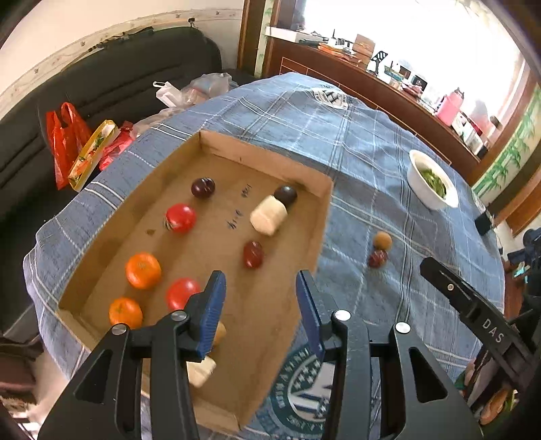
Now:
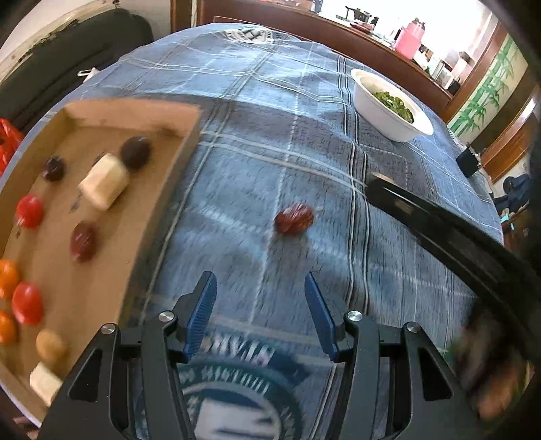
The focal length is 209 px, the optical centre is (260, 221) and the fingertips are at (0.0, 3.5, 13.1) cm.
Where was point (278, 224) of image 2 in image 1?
[370, 262]
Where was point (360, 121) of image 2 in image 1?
[411, 194]
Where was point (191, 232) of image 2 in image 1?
[325, 259]
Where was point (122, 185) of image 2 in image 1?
[282, 221]
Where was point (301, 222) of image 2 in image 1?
[381, 263]
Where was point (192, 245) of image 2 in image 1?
[326, 267]
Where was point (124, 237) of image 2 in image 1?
[289, 259]
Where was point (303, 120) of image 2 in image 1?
[379, 193]
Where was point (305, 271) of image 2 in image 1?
[380, 288]
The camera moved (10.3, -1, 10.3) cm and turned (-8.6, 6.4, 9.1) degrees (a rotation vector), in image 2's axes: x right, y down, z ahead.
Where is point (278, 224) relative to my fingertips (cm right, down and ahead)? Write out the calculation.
Match in image 1: (370, 262)
Lens distortion: too large to triangulate
Depth by eye: about 15.0 cm
Right of the camera = (x - centre x) * depth / focal length = (278 - 260) * 15.0 / 209 = 1.3 cm
Down from the camera = (y - centre y) * depth / focal length = (224 - 221) * 15.0 / 209 = 0.2 cm
Offset = (right, down, depth) - fingertips = (1.3, 0.2, 15.0) - (0.0, 3.5, 13.1) = (1.3, -3.3, 1.9) cm
Between the fingers? no
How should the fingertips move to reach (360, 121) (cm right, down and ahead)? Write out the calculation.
Match in image 1: (411, 194)
Lens distortion: too large to triangulate
Depth by eye: about 23.2 cm
Right of the camera: about 13.3 cm
Down from the camera: about -13.3 cm
Offset = (right, down, depth) - fingertips = (13.3, -13.3, 23.2) - (0.0, 3.5, 13.1) = (13.3, -16.8, 10.1) cm
Between the fingers? no
